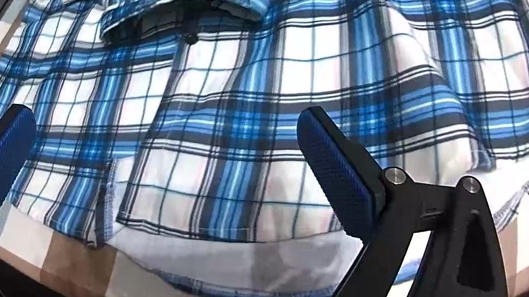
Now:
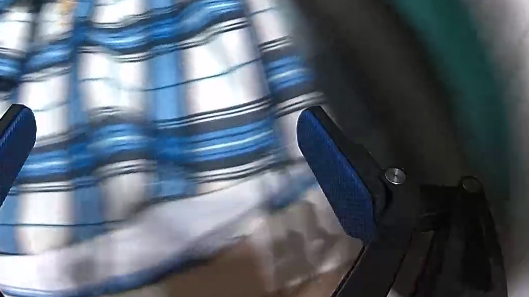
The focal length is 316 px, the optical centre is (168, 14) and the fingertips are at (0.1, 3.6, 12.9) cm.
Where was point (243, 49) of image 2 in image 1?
[518, 40]
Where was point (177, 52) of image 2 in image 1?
[461, 29]
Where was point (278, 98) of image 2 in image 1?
out of view
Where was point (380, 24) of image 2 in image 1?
out of view
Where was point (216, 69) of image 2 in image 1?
[496, 53]
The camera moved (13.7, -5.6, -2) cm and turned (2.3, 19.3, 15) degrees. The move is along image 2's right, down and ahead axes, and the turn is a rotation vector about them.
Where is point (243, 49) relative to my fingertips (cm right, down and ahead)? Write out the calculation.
Same point in image 1: (518, 40)
Lens distortion: too large to triangulate
Estimated depth ≈ 20.2 cm
Right of the camera = (x - centre x) · depth / focal length = (243 - 168) · 20.2 / 316 = 4.8 cm
Down from the camera = (y - centre y) · depth / focal length = (49 - 14) · 20.2 / 316 = 2.2 cm
From the fingertips = (right, down, depth) - fingertips = (4.8, 2.2, 20.2) - (0.1, 3.6, 12.9) = (4.7, -1.4, 7.3) cm
Between the fingers? no
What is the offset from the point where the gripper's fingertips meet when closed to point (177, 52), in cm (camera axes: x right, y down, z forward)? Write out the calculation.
Same point in image 1: (461, 29)
Lens distortion: too large to triangulate
Estimated depth ≈ 22.4 cm
Right of the camera = (x - centre x) · depth / focal length = (177 - 168) · 22.4 / 316 = 0.6 cm
Down from the camera = (y - centre y) · depth / focal length = (52 - 14) · 22.4 / 316 = 2.7 cm
From the fingertips = (right, down, depth) - fingertips = (0.6, 2.7, 22.4) - (0.1, 3.6, 12.9) = (0.5, -0.9, 9.5) cm
Between the fingers? no
